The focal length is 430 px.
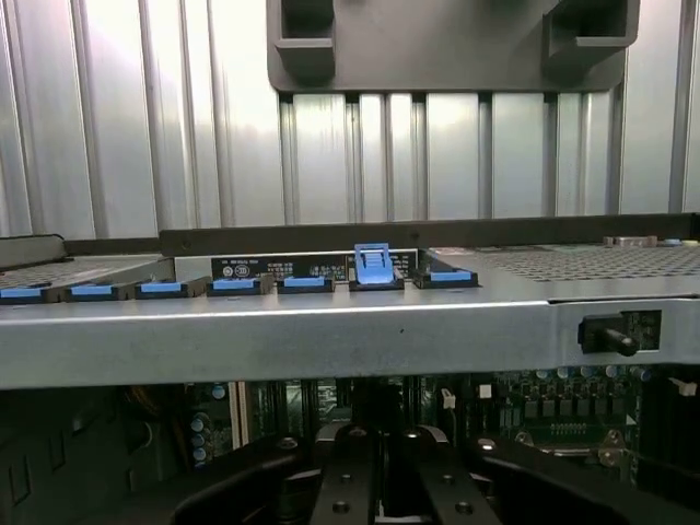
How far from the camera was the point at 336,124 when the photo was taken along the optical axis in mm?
261

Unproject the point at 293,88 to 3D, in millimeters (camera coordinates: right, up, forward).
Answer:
(-33, 106, 253)

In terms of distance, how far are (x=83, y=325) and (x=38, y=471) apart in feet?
0.288

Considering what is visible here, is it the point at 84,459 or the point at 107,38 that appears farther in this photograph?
the point at 107,38

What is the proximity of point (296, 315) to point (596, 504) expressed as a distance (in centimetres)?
7.0

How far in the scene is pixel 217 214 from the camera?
265 millimetres

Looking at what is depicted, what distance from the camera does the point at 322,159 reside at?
26.3cm

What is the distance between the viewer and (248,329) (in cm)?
10.0

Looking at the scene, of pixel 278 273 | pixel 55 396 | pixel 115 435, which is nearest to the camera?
pixel 55 396

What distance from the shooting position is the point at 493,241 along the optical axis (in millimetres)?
251

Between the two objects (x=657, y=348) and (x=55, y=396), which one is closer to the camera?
(x=657, y=348)

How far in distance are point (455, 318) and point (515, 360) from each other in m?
0.018

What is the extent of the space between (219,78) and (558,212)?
0.223 meters

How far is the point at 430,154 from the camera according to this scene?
0.262 m

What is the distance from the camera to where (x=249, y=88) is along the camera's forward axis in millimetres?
258

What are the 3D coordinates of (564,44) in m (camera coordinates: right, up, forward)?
(0.117, 0.121, 0.231)

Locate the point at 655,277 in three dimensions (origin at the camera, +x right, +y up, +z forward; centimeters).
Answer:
(9.1, -0.3, 12.7)

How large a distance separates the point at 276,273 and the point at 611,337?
0.613ft

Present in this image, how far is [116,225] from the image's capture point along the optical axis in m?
0.265

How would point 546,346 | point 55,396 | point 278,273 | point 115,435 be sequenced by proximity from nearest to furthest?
point 546,346 < point 55,396 < point 115,435 < point 278,273

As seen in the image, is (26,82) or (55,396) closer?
(55,396)

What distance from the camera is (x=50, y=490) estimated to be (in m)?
0.154

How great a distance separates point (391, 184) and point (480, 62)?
88 mm
